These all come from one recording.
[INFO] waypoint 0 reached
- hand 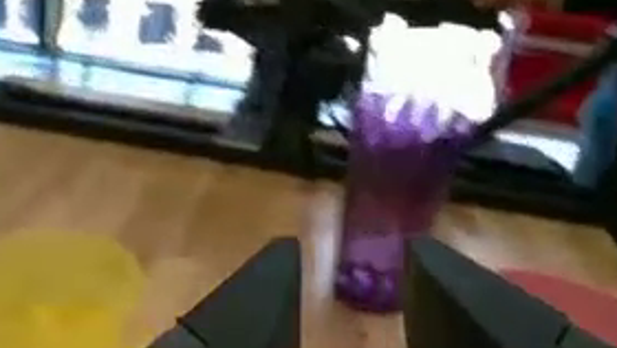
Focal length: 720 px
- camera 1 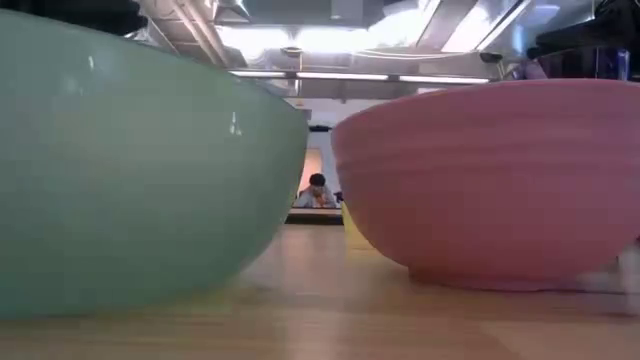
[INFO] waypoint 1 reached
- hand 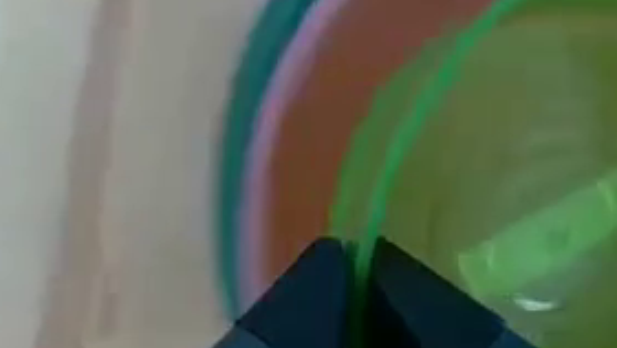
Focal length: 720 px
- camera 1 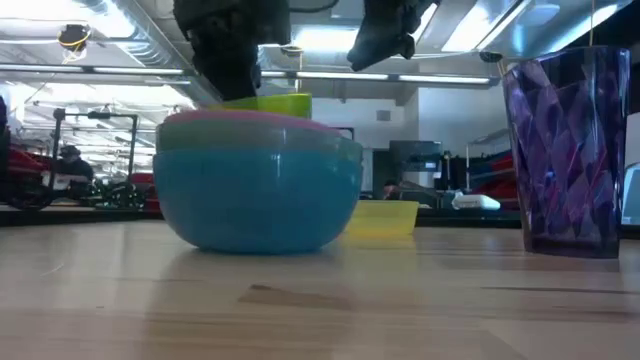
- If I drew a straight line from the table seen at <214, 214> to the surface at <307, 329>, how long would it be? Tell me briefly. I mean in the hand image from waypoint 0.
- Roughly 7.4 in in a straight line.
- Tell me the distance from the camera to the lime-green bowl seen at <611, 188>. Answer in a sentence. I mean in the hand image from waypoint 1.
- The depth is 5.9 in.
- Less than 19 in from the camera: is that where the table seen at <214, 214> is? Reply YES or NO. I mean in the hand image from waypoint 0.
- NO
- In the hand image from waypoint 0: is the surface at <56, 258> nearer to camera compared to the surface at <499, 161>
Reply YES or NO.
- YES
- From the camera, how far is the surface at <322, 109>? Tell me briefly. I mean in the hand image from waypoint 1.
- About 5.1 in from the camera.
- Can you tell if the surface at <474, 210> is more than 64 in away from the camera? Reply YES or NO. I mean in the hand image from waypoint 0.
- NO
